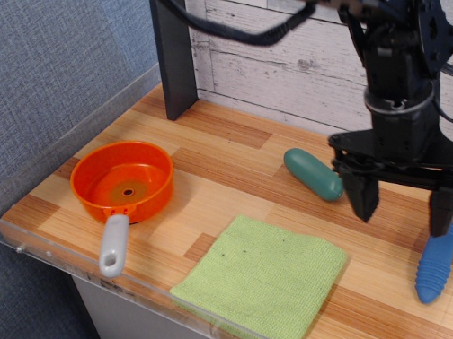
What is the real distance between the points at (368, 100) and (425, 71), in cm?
3.8
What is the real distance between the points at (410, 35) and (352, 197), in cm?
12.8
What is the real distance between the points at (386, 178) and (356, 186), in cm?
2.1
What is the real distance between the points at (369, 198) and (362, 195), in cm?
1.6
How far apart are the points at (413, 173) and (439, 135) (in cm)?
2.9
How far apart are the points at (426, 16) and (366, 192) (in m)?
0.147
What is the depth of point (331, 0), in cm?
24.8
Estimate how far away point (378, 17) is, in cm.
26.4
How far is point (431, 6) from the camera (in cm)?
27.3
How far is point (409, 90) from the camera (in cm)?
30.3
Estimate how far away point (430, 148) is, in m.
0.348
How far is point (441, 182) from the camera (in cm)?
35.1
